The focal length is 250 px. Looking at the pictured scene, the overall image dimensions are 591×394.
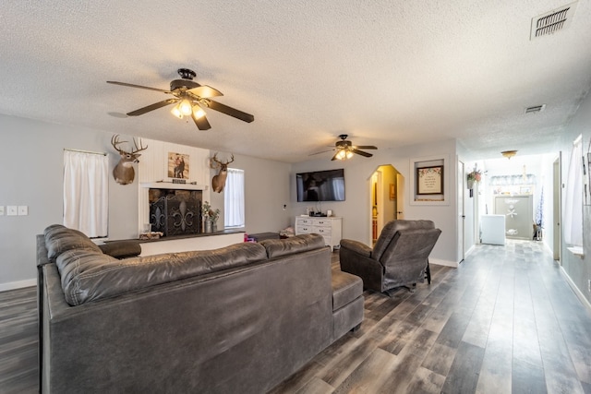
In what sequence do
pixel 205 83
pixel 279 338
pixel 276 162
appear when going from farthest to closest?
pixel 276 162 > pixel 205 83 > pixel 279 338

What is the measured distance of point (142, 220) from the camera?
443cm

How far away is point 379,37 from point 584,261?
11.2 ft

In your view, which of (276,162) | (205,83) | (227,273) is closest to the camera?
(227,273)

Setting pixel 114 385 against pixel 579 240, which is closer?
pixel 114 385

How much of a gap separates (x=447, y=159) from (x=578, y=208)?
2.17 meters

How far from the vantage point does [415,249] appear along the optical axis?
320 cm

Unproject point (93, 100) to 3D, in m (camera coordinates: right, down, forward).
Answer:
(-2.39, -1.15, 2.90)

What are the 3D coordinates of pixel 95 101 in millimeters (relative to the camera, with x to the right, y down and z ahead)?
(-2385, -1146, 2930)

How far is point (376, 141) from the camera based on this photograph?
193 inches

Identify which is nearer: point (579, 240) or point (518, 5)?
point (518, 5)

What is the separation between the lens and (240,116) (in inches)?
101

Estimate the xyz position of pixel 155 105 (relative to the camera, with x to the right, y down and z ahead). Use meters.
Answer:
(-1.36, -0.89, 2.39)

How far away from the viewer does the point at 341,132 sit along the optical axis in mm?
4219

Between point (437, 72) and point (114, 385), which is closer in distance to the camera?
point (114, 385)

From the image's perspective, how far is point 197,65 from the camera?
7.14 ft

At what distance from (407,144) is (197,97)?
4349 mm

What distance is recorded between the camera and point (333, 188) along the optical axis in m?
6.52

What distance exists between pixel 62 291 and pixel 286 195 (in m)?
6.35

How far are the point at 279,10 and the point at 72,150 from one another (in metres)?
4.16

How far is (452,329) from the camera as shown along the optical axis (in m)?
2.34

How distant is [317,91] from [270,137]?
6.49ft

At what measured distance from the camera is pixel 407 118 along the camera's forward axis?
3.55m
